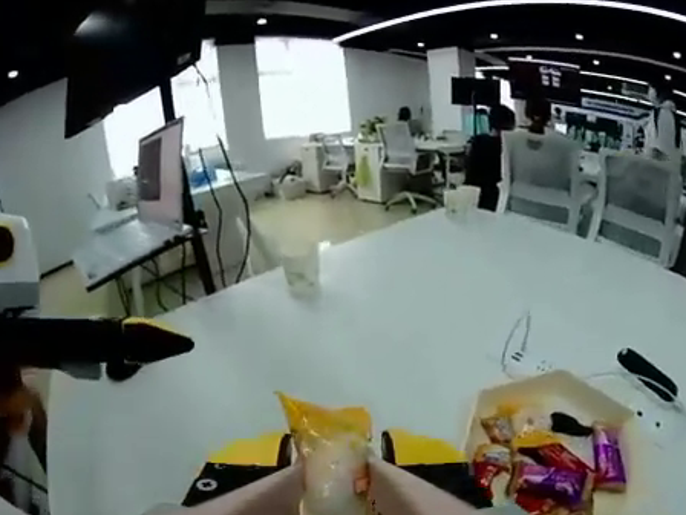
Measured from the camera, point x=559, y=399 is 0.28 metres away.
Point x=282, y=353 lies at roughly 0.42 metres from the camera.
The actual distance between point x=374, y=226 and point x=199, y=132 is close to 2.78 metres.
